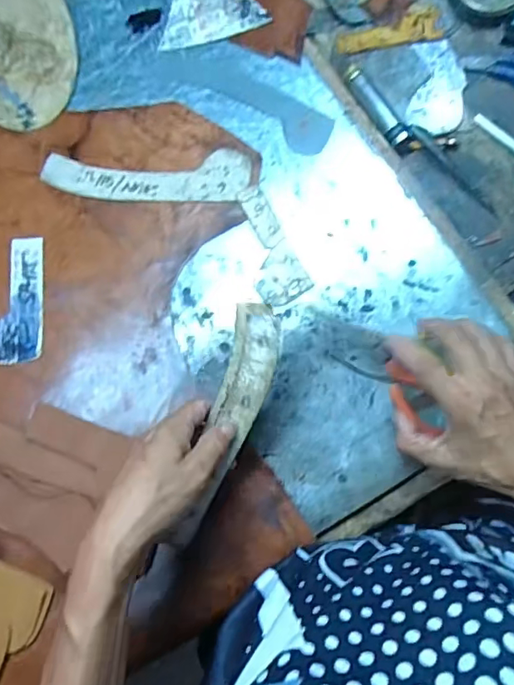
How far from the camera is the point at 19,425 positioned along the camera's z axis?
46.8 centimetres

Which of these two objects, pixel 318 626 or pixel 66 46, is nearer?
pixel 318 626

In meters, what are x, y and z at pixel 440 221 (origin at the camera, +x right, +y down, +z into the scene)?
(0.178, -0.118, 0.505)

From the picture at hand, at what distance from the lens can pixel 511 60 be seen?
1.850 feet

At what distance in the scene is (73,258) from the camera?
510 millimetres

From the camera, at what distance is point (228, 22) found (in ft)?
1.831

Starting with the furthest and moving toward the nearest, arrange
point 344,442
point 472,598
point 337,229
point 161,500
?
point 337,229, point 344,442, point 161,500, point 472,598

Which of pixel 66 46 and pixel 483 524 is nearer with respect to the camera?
pixel 483 524

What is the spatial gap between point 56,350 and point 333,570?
12.33 inches

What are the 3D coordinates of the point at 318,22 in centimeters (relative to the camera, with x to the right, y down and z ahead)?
(7.0, -36.3, 58.8)

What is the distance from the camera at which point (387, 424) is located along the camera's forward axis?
0.462 metres

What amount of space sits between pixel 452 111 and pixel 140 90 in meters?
0.333

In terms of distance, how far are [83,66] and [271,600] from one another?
55.1cm

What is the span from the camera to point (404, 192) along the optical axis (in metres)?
0.513

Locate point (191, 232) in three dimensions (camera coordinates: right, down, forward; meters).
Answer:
(-0.064, -0.109, 0.513)

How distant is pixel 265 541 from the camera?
0.447 meters

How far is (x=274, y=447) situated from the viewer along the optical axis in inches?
18.46

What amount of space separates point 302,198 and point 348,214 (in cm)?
4.9

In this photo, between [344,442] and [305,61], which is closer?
[344,442]

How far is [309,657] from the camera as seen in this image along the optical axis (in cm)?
28.6

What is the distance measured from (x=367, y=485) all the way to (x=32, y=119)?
0.492 metres

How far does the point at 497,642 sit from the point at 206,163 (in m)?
0.460

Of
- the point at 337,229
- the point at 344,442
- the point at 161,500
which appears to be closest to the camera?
the point at 161,500
